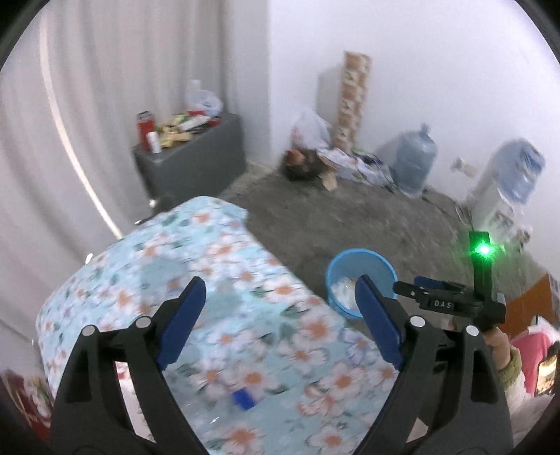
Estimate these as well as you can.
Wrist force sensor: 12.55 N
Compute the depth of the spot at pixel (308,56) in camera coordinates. 112.7 cm
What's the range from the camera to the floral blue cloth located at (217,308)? 32.9 cm
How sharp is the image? The image is somewhat soft and blurry, especially in the background.
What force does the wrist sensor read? 12.55 N
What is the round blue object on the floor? a plastic basin
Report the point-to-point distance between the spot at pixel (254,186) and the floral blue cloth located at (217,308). 107.5 cm
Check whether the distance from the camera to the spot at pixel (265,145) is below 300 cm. Yes
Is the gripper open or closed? open
